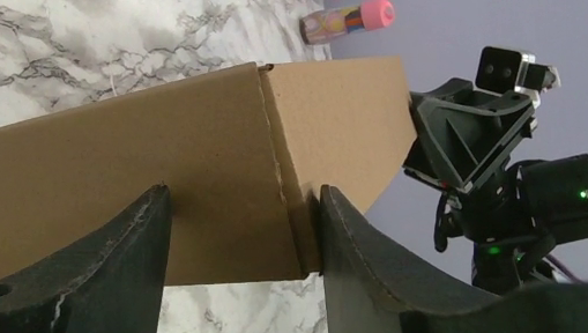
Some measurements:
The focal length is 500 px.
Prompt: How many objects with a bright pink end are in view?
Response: There is one object with a bright pink end.

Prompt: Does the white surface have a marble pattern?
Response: Yes, the white surface has grey marble-like veins.

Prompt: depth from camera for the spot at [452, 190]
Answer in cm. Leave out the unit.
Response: 42.4

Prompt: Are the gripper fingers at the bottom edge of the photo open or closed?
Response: The gripper fingers are open, with a gap between them.

